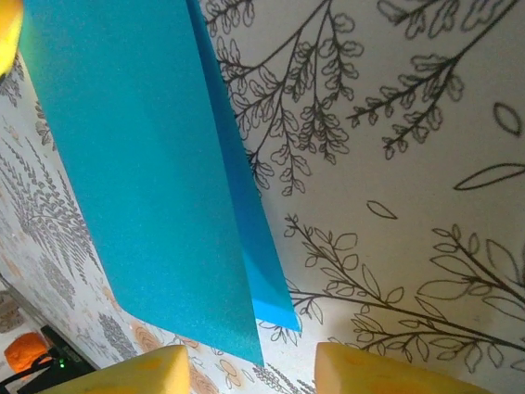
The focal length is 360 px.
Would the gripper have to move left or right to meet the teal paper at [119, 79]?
Left

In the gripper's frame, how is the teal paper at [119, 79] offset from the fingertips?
Left: 3.6 cm, up: 6.6 cm, forward: 3.5 cm

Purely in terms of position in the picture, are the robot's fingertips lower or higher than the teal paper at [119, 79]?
Lower

